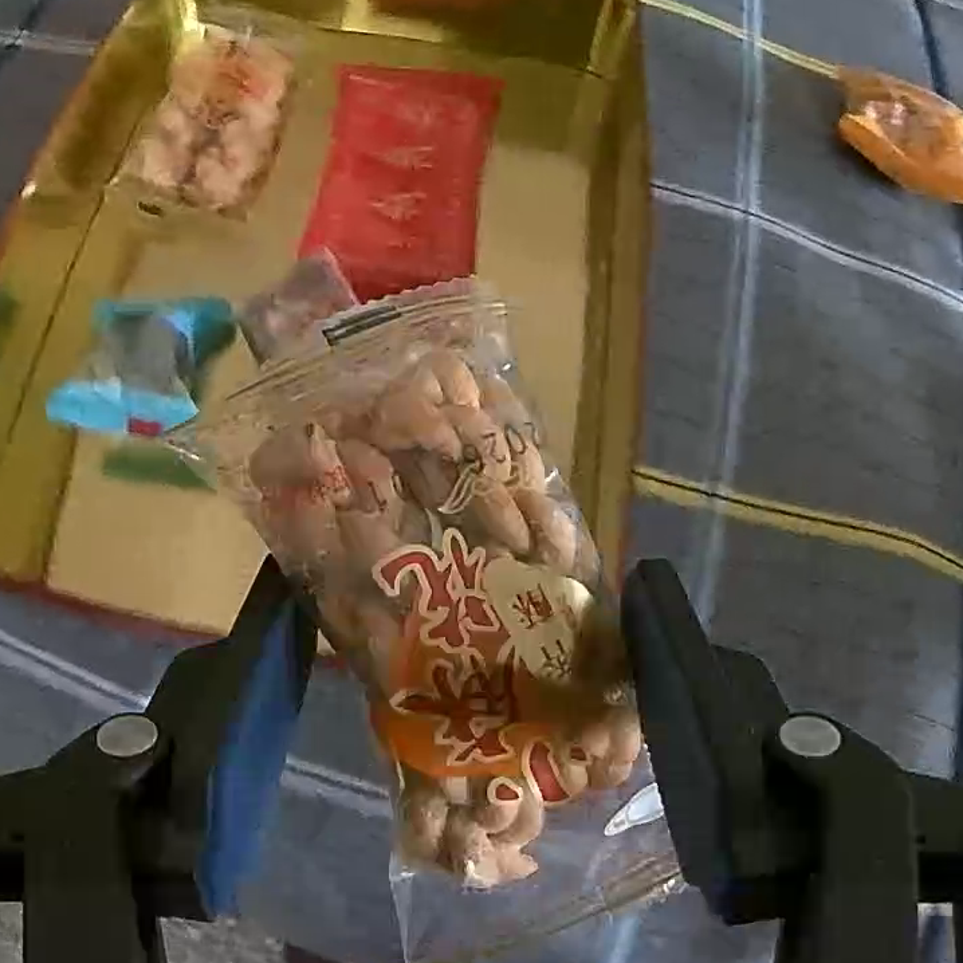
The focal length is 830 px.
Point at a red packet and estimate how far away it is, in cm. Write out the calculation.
Location: (401, 173)
Edge pixels: (322, 172), (480, 197)
Span in pixels = sqrt((480 - 322)**2 + (197 - 172)**2) = 160 px
Physical span ~ 5.1 cm
Depth = focal length * physical span / span in pixels = 830 * 5.1 / 160 = 26.5 cm
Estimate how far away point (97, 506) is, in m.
0.218
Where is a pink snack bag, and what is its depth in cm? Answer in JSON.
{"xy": [213, 120], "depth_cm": 25.7}
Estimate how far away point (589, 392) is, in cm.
24.8
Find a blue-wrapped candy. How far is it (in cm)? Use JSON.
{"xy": [133, 362], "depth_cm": 20.9}
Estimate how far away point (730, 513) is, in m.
0.236
